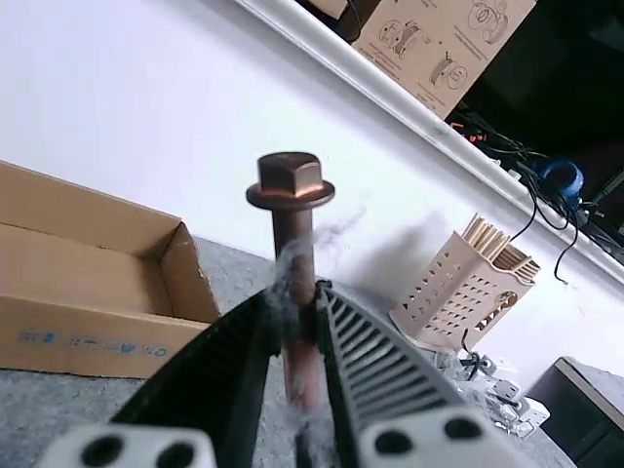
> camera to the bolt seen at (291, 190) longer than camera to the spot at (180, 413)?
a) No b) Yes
b)
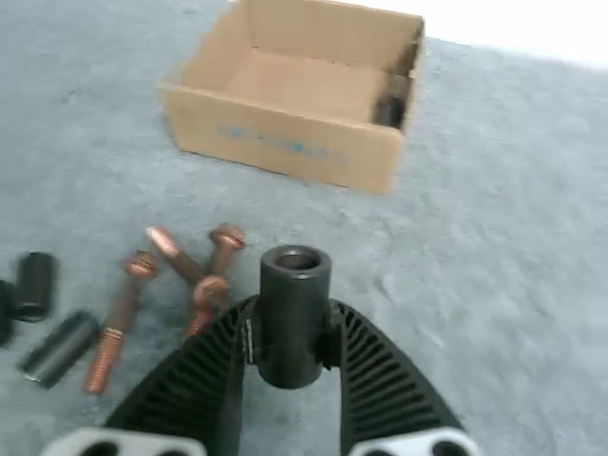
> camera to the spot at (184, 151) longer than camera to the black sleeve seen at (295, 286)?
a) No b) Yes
b)
